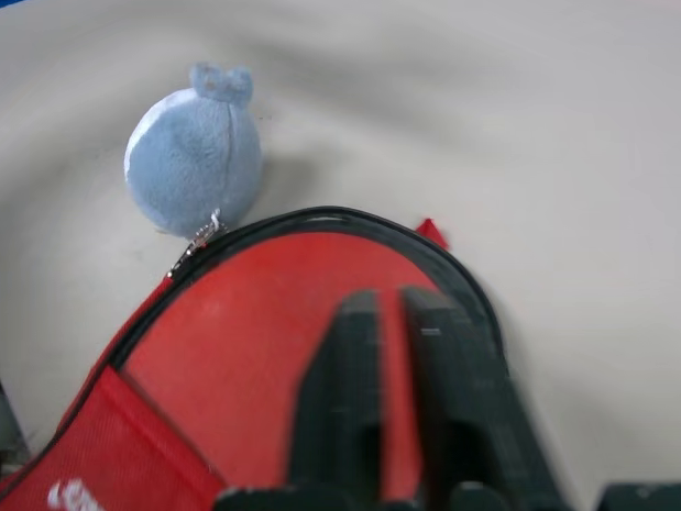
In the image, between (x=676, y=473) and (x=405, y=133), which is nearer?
(x=676, y=473)

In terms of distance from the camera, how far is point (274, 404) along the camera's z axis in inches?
6.95

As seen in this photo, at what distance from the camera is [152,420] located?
171mm

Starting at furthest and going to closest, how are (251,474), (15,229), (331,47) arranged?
(331,47) → (15,229) → (251,474)

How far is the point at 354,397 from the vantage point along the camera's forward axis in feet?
0.214

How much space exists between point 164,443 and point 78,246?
0.151 metres

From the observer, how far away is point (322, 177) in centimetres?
27.6

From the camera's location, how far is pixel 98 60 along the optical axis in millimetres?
385

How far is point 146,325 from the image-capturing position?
0.210 meters

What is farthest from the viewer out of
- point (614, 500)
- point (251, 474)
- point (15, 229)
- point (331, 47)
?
point (331, 47)

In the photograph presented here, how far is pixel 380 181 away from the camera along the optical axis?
0.888ft

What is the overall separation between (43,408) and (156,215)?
111 mm

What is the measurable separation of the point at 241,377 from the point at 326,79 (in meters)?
0.248

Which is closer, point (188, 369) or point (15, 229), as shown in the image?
point (188, 369)

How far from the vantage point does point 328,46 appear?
0.367 metres

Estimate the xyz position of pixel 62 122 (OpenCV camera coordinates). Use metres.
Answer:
(-0.217, -0.104, 0.332)

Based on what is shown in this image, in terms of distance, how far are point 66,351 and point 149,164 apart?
10.7 cm

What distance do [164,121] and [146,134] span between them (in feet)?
0.041

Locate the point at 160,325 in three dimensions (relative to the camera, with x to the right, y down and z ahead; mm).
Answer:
(-85, 33, 204)

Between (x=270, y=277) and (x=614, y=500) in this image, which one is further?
(x=270, y=277)

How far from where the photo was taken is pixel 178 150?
0.232 m

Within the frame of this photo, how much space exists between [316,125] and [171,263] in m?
0.140

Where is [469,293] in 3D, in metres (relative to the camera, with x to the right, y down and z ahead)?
(0.062, 0.019, 0.209)
